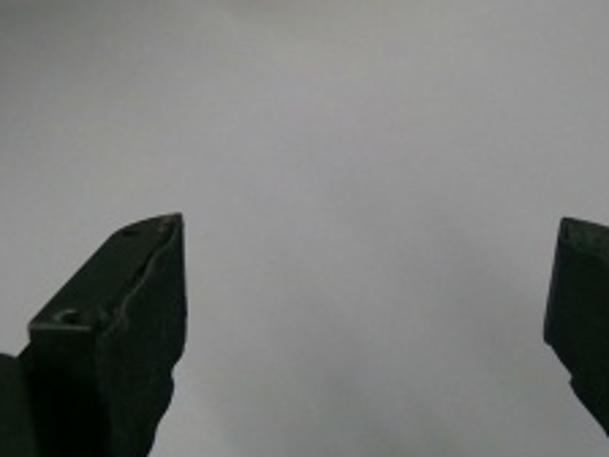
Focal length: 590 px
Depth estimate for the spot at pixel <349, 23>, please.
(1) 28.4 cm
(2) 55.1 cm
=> 1
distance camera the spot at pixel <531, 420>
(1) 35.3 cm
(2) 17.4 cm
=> 2
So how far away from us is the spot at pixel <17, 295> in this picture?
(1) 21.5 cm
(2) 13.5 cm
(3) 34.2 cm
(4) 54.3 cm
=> 1
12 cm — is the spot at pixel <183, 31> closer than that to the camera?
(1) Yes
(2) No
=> 2
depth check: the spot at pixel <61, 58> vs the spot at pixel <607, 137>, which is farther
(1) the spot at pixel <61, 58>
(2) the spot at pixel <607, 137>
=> 1
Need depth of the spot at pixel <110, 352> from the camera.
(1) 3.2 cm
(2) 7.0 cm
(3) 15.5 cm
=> 2
